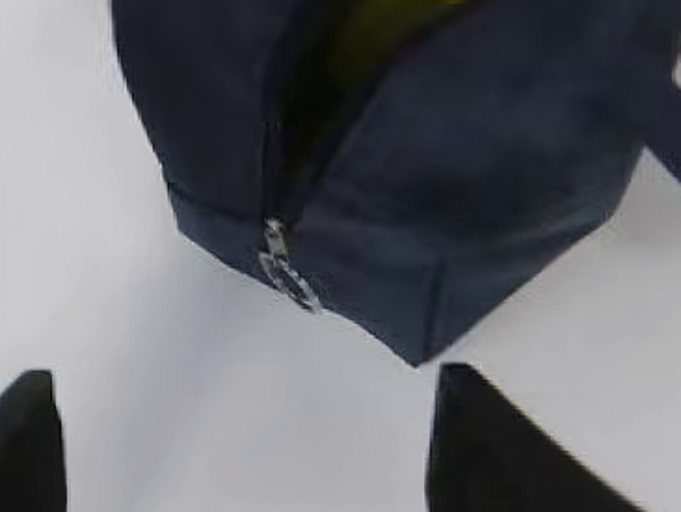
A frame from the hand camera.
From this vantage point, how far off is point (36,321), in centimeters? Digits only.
42.3
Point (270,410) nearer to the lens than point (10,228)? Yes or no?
yes
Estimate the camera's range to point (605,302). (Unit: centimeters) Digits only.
37.9
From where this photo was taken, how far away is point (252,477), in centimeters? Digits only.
37.6
